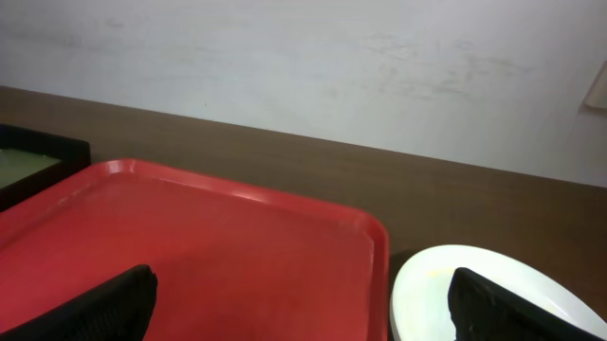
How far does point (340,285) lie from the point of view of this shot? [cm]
Approximately 30.4 centimetres.
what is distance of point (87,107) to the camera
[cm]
Maybe 66.7 centimetres.
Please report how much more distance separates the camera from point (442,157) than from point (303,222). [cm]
Something like 21.0 centimetres.
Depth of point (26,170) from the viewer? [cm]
About 42.7 centimetres from the camera.
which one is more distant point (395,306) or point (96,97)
Point (96,97).
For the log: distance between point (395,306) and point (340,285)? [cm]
It's about 6.3 centimetres.
